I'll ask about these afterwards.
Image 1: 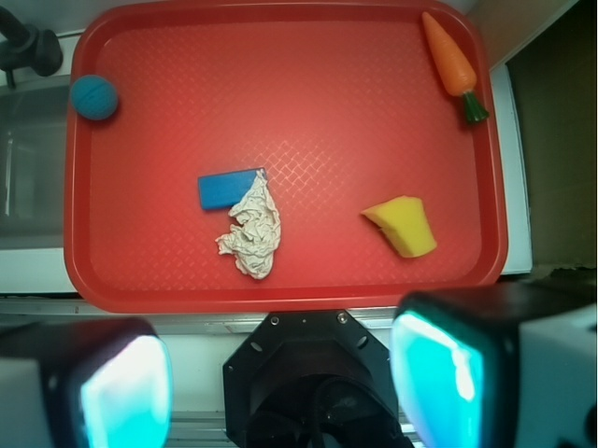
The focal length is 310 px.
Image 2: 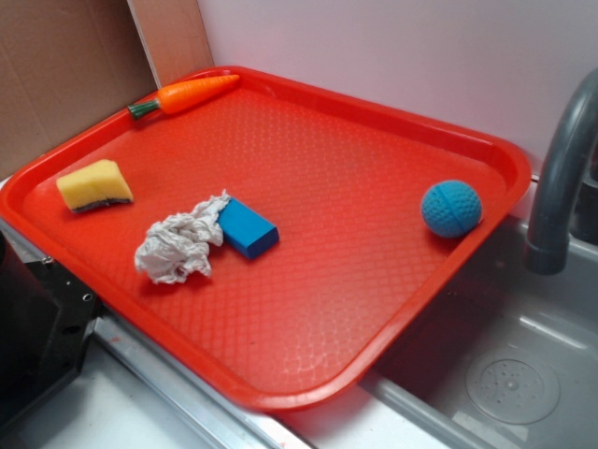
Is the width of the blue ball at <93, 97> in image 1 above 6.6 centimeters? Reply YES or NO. NO
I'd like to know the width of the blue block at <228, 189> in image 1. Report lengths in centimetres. 3.0 centimeters
